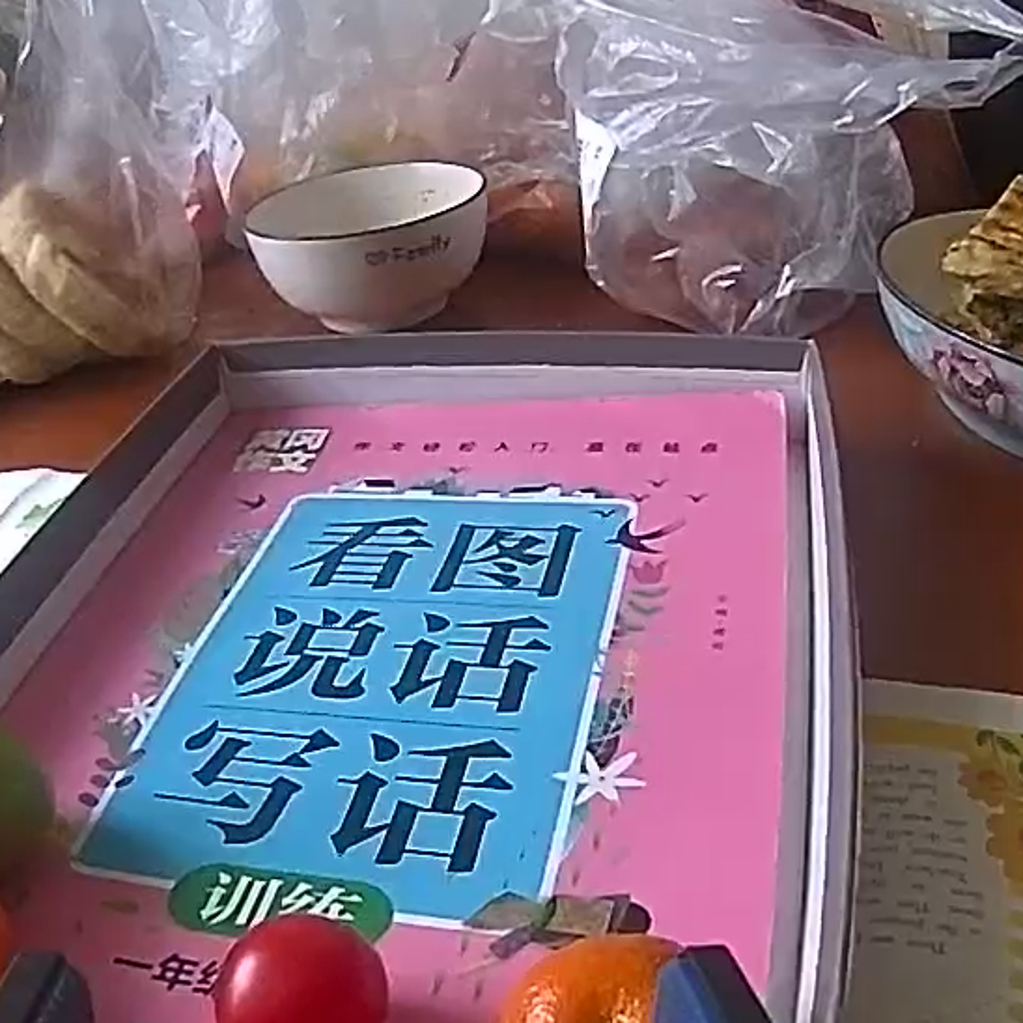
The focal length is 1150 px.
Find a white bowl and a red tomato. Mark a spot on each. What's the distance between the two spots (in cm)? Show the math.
White bowl: at (357, 247), depth ≈ 46.2 cm
Red tomato: at (295, 997), depth ≈ 19.7 cm
Difference in the image plane ≈ 23.7 cm
Depth difference = 46.2 - 19.7 = 26.5 cm
Distance = √(difference in the image plane² + depth difference²) = √(23.7² + 26.5²) = 35.6 cm
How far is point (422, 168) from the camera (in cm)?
53.6
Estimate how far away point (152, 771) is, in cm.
28.8
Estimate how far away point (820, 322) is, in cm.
44.9
